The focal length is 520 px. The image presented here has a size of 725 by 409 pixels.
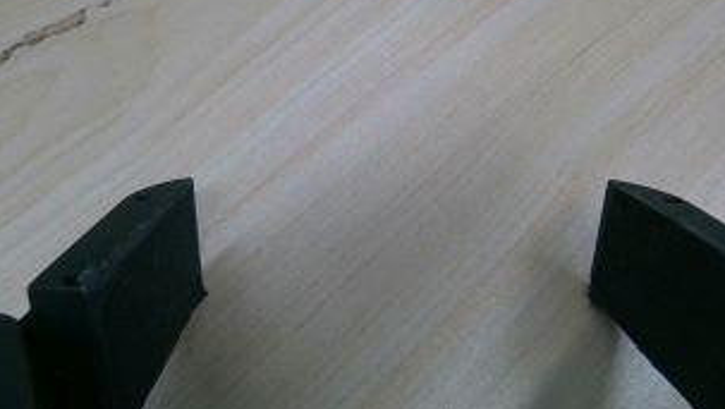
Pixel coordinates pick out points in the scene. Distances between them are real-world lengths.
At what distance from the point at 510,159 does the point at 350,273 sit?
46mm

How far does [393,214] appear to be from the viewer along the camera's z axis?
0.114 m

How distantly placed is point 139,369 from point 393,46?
0.097 m

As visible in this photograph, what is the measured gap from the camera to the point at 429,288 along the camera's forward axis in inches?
4.21

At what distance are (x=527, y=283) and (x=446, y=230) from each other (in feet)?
0.064

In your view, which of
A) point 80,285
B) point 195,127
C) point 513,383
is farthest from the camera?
point 195,127

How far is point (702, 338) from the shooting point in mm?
72

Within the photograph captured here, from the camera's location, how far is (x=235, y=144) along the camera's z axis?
12.0 centimetres

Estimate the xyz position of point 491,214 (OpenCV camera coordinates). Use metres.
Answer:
(0.028, 0.002, 0.114)

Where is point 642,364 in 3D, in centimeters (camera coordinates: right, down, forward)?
(5.3, 3.0, 10.2)

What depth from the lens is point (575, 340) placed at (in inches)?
4.07

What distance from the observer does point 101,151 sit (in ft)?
0.389

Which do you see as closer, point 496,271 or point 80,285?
point 80,285

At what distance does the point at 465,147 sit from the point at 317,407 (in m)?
0.065

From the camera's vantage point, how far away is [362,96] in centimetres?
12.7

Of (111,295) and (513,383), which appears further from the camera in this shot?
(513,383)

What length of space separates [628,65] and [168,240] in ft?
0.390

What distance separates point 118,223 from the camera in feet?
0.245

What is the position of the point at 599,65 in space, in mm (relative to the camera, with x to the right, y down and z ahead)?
(61, -36, 132)

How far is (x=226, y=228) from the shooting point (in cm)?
11.1

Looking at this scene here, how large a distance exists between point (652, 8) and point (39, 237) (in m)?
0.164

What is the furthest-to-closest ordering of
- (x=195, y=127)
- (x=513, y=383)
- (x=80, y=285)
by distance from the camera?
(x=195, y=127), (x=513, y=383), (x=80, y=285)
